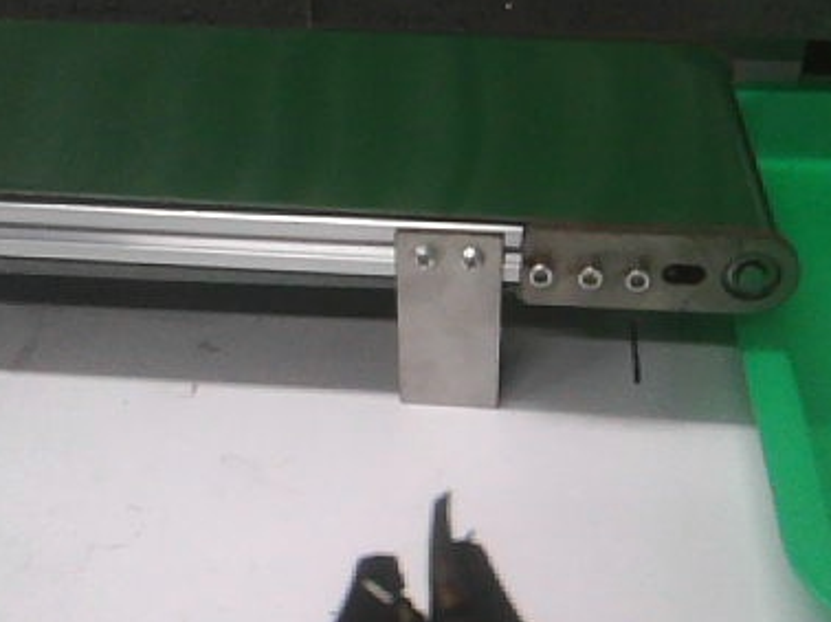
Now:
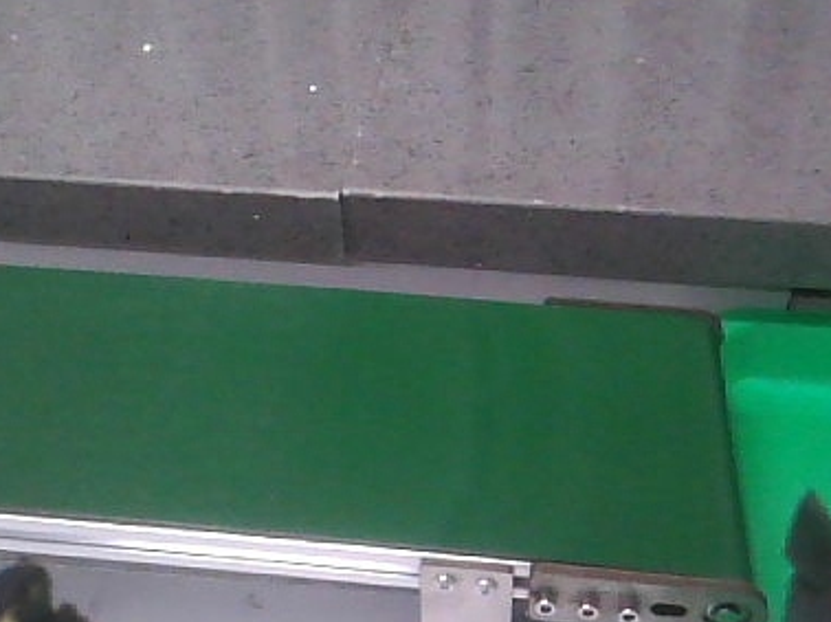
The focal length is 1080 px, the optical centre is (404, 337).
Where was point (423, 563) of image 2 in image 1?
[398, 233]
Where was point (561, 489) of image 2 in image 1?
[557, 170]
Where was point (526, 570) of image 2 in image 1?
[518, 237]
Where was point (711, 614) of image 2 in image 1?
[733, 279]
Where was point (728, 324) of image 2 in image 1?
[740, 91]
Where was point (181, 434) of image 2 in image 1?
[123, 134]
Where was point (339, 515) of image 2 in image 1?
[302, 192]
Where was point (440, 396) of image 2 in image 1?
[419, 105]
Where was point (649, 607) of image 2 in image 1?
[661, 271]
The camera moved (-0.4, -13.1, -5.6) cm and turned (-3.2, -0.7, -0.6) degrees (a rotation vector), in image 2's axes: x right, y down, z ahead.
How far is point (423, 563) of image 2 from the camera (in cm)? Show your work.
Same point in image 1: (398, 233)
Lens distortion: small
Corrected for the turn = (398, 233) rotated by (3.2, 0.7, 0.6) degrees = (413, 172)
Disparity in y = 172 − 563 = -391 px
Pixels from centre = 172 − 337 = -165 px
Depth = (focal length × move down − pixels from centre × move ahead) / disparity = (1080 × (-13.1) − (-165) × (-5.6)) / (-391) = (-14148 − 924) / (-391) = -15072 / (-391) = 38.5 cm
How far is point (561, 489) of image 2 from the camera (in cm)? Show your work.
Same point in image 1: (557, 170)
Lens distortion: small
Corrected for the turn = (557, 170) rotated by (3.2, 0.7, 0.6) degrees = (574, 109)
Disparity in y = 109 − 489 = -380 px
Pixels from centre = 109 − 337 = -228 px
Depth = (focal length × move down − pixels from centre × move ahead) / disparity = (1080 × (-13.1) − (-228) × (-5.6)) / (-380) = (-14148 − 1276.8) / (-380) = -15424.8 / (-380) = 40.6 cm
